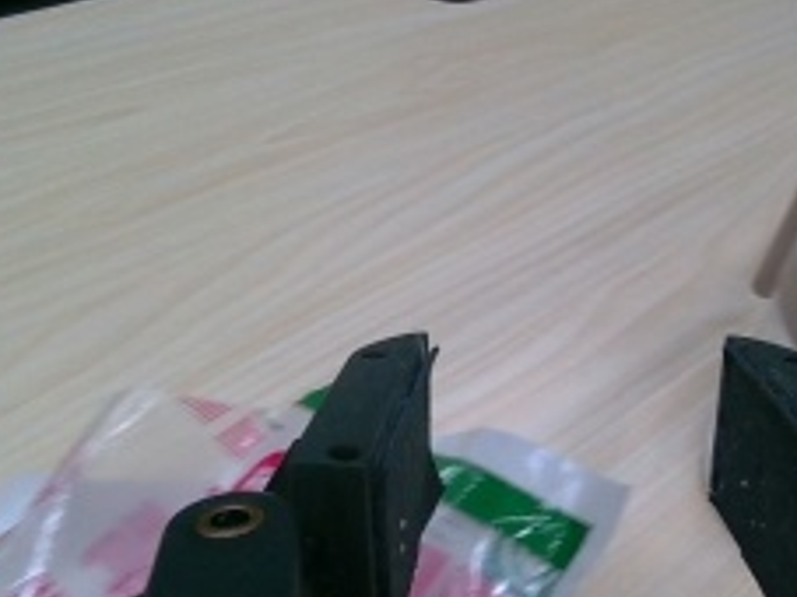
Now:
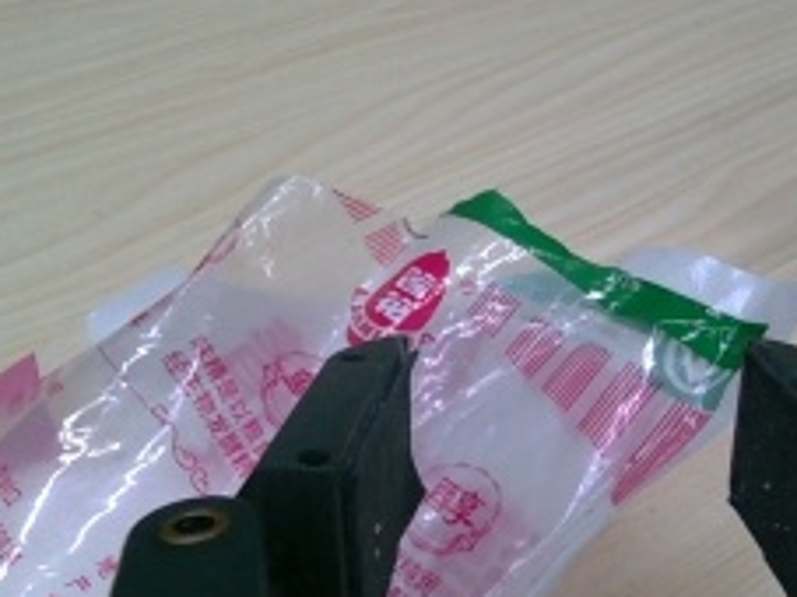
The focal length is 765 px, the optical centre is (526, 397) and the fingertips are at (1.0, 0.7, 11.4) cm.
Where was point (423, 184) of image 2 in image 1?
[305, 327]
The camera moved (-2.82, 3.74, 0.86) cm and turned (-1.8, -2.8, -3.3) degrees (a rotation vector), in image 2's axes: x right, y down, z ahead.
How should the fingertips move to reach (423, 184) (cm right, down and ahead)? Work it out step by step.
Same point in image 1: (305, 327)
Lens distortion: small
With the camera's turn undone = (305, 327) rotated by (1.8, 2.8, 3.3) degrees = (349, 292)
Disparity in y = 292 − 184 = 108 px
Pixels from centre = 292 − 397 = -105 px
Depth = (focal length × move down − pixels from centre × move ahead) ÷ disparity = (765 × 3.74 − (-105) × 0.86) ÷ 108 = (2861.1 − (-90.3)) ÷ 108 = 2951.4 ÷ 108 = 27.3 cm
Right of the camera = (x − centre x) × depth ÷ focal length = (423 − 526) × 27.3 ÷ 765 = -3.7 cm
Down from the camera = (y − centre y) × depth ÷ focal length = (184 − 397) × 27.3 ÷ 765 = -7.6 cm
From the fingertips = (right, down, depth) − fingertips = (-3.7, -7.6, 27.3) − (1.0, 0.7, 11.4) = (-4.7, -8.3, 15.9) cm
Between the fingers? no
